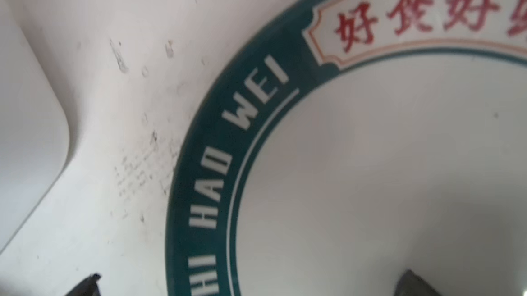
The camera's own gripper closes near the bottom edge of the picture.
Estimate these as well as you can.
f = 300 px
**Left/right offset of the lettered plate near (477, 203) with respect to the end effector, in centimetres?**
Right 7.2 centimetres

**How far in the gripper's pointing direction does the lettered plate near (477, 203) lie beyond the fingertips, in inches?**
0.5 inches

